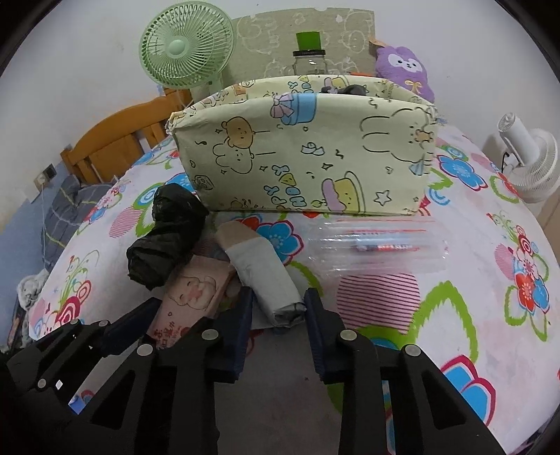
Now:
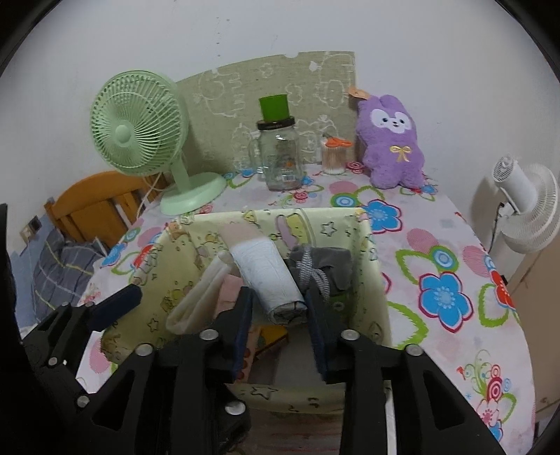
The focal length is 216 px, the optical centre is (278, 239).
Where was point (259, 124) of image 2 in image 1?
[295, 52]
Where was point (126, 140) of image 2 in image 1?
[179, 52]
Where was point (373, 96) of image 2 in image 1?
[390, 46]
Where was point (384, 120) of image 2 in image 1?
[399, 61]
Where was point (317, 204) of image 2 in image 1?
hidden
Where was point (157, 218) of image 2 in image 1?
hidden
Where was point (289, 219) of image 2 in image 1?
[334, 80]
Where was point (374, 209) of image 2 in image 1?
hidden
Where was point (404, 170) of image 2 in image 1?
hidden
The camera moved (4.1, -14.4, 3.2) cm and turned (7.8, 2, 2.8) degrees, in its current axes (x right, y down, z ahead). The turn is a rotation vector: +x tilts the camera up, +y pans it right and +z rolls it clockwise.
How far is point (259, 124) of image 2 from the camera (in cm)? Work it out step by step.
Match in image 1: (295, 52)
Lens distortion: too large to triangulate
Depth by eye ≈ 34.6 cm
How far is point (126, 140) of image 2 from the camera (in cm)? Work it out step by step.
Match in image 1: (179, 52)
Lens distortion: too large to triangulate
Depth by eye ≈ 27.0 cm
